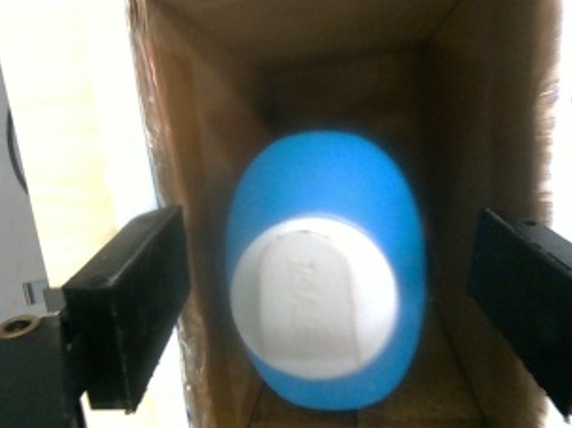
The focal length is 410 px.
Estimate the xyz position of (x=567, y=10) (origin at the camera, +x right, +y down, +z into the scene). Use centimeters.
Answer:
(15.7, -11.4, 22.7)

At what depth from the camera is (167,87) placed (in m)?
0.110

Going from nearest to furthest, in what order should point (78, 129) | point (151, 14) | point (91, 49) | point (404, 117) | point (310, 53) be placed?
point (151, 14) → point (310, 53) → point (404, 117) → point (91, 49) → point (78, 129)

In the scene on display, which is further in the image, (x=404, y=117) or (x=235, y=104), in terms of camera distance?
(x=404, y=117)

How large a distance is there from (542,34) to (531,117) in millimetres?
20

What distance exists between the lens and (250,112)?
193 mm

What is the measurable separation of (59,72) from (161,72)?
9.70 inches

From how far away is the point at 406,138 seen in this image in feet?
0.797

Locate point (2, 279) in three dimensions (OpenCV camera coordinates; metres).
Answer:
(-0.779, 0.182, 1.123)

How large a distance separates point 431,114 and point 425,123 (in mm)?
15

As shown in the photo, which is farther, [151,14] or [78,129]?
[78,129]

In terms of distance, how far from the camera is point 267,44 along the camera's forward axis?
0.564ft

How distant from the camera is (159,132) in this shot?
10.9cm

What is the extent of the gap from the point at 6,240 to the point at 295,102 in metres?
1.145

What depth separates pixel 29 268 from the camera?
1.102m

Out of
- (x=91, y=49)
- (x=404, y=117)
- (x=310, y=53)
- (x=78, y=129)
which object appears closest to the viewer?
(x=310, y=53)

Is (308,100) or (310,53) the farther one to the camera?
(308,100)

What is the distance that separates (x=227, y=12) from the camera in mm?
126

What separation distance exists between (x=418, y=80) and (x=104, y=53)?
0.686 ft

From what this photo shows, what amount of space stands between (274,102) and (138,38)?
0.500 ft

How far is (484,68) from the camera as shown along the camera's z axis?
0.134 meters

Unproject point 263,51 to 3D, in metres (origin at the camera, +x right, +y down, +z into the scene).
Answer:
(-0.010, -0.073, 0.185)

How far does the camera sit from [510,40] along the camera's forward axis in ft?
0.369
